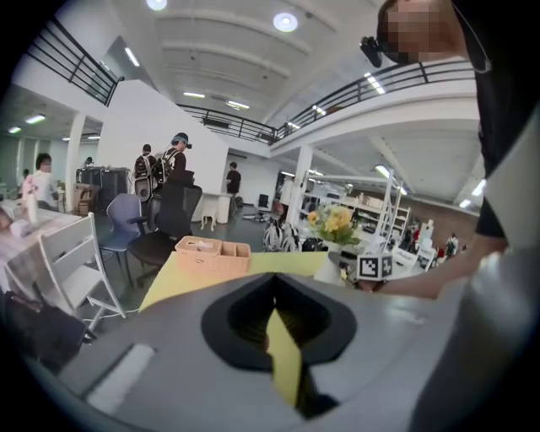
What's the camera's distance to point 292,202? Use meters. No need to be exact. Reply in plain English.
The camera is 3.2 m from point 292,202.
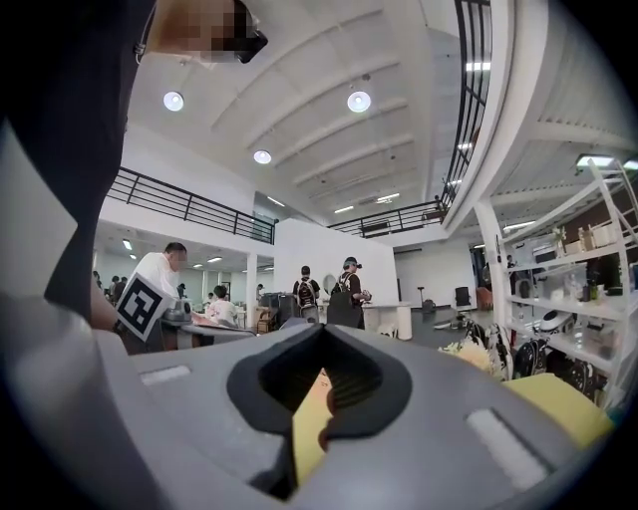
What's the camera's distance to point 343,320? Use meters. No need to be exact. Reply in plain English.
The camera is 1.5 m from point 343,320.
